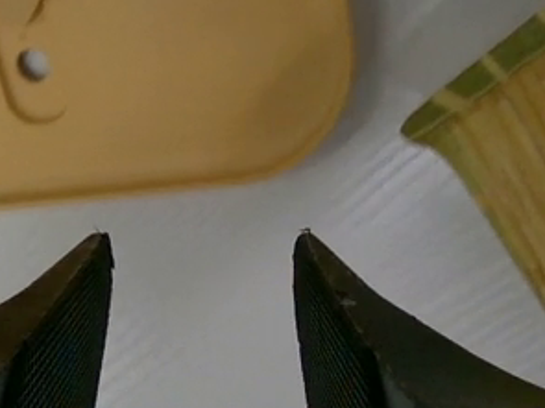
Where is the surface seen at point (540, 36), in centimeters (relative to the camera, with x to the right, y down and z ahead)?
(5.8, -3.7, 15.9)

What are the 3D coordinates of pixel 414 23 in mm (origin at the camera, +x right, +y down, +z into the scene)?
(38, -48, 192)

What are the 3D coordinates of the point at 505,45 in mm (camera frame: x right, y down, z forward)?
(51, -35, 161)

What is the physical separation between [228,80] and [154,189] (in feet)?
0.133

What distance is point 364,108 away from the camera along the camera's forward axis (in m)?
0.204

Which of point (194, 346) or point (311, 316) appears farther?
point (194, 346)

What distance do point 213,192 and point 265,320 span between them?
47mm

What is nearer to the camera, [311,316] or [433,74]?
[311,316]

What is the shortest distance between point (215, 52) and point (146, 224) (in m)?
0.063

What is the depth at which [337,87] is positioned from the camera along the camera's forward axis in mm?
195

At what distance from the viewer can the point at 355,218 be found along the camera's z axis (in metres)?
0.219

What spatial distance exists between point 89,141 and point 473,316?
128 millimetres

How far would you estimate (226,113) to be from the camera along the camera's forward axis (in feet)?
0.668

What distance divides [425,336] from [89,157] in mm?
144

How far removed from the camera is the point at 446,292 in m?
0.226

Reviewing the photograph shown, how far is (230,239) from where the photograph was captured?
228 mm

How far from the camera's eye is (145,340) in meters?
0.250

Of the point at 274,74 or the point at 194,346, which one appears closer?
the point at 274,74

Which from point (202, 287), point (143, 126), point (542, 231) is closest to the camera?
point (542, 231)

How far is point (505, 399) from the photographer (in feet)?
0.249

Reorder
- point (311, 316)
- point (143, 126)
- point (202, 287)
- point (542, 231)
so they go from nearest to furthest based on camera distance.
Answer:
1. point (311, 316)
2. point (542, 231)
3. point (143, 126)
4. point (202, 287)

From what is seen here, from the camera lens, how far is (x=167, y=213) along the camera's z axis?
8.94 inches

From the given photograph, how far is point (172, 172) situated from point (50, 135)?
3.9 cm
